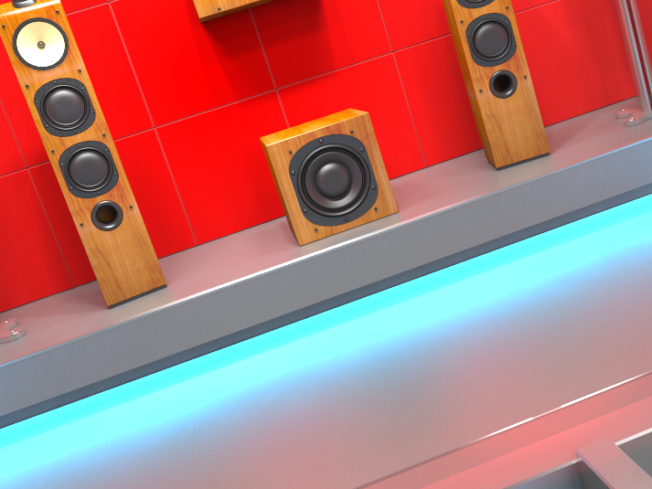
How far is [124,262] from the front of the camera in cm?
274

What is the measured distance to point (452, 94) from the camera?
3335mm

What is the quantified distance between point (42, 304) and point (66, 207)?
383 mm

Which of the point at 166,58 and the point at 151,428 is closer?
the point at 151,428

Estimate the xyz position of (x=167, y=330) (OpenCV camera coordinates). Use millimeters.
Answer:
(-487, 264, 2560)

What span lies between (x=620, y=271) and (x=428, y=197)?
765mm

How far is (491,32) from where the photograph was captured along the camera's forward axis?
9.07 ft

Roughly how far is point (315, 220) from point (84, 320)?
0.82m

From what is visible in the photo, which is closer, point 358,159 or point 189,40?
point 358,159

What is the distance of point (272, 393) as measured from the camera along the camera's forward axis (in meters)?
2.29

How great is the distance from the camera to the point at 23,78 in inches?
101

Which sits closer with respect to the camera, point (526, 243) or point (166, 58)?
point (526, 243)

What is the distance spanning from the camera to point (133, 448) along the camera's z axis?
7.38 ft

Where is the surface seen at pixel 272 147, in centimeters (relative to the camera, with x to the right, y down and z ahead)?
(-17, -32, 267)

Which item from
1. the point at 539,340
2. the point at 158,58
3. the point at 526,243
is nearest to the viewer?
the point at 539,340

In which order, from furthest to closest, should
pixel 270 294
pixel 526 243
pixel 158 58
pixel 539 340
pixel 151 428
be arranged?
pixel 158 58 > pixel 526 243 > pixel 270 294 > pixel 151 428 > pixel 539 340

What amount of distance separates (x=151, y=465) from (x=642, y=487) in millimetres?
1956

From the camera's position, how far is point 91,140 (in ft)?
8.71

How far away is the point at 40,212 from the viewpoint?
10.5ft

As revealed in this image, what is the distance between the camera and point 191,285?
271cm

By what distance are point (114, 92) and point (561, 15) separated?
1851 millimetres

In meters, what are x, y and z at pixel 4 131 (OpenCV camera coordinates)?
(-1.21, -0.43, 3.13)

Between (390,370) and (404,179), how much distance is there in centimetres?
127
